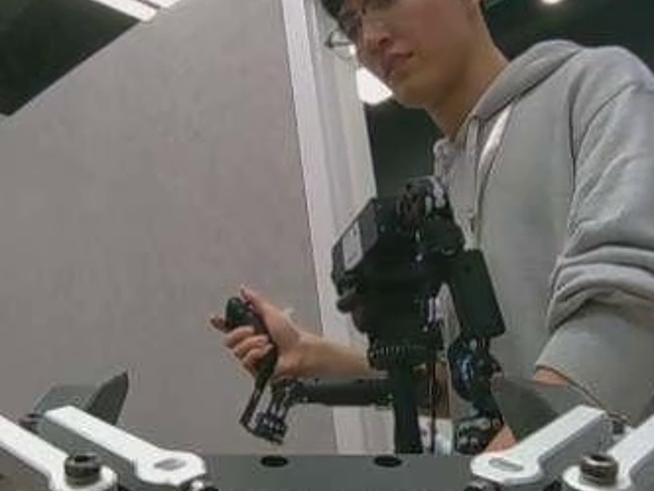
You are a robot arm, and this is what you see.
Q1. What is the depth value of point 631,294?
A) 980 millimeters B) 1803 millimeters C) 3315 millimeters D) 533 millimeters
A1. D

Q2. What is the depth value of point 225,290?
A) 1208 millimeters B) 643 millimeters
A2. A

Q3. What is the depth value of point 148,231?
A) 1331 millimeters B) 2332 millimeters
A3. A

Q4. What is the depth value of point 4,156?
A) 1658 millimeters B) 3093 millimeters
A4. A

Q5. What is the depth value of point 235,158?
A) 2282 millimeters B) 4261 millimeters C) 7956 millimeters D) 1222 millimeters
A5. D

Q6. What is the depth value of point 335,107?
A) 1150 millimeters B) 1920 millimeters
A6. A

